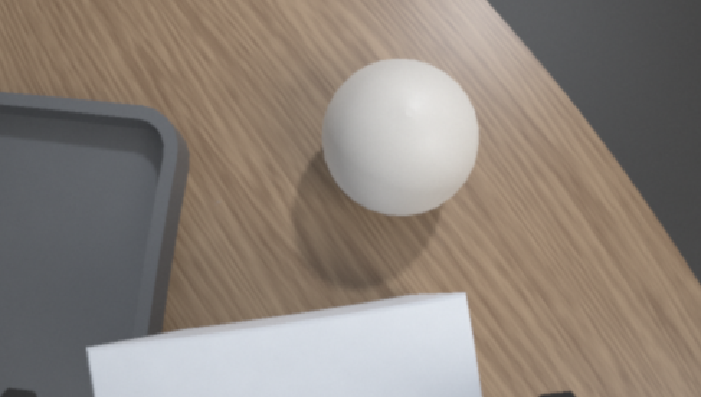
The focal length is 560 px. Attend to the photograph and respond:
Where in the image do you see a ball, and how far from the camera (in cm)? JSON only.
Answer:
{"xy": [400, 137], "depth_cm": 16.8}

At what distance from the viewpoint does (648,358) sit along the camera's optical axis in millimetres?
209

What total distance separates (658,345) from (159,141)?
0.225 meters

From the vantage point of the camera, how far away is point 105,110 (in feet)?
0.668

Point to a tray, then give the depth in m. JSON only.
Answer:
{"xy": [30, 281], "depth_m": 0.205}

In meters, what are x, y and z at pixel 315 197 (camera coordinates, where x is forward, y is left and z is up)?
(0.218, 0.013, 0.000)

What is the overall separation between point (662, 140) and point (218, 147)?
7.65 inches

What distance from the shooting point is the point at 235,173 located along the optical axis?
21.9 centimetres

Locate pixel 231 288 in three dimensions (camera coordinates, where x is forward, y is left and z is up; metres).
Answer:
(0.211, 0.046, -0.035)

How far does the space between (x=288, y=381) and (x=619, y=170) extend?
175 millimetres

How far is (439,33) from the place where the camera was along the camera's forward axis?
23.1 centimetres

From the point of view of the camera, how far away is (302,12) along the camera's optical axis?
0.760ft

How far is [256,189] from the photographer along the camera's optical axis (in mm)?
218

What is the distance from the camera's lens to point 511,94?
0.746 ft

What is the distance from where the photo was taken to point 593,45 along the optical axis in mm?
234
